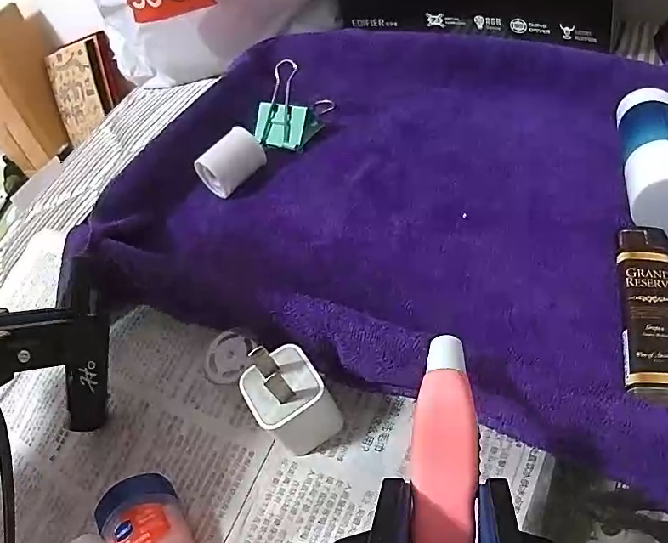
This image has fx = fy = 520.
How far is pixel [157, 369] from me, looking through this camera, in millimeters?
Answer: 237 millimeters.
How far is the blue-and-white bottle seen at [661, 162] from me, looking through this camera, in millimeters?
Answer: 178 millimeters.
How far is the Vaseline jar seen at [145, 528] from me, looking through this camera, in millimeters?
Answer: 165 millimeters.
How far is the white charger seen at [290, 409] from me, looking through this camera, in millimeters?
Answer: 168 millimeters.
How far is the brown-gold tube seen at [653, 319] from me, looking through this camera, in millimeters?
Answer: 161 millimeters.
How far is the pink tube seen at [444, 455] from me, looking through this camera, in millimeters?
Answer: 114 millimeters.
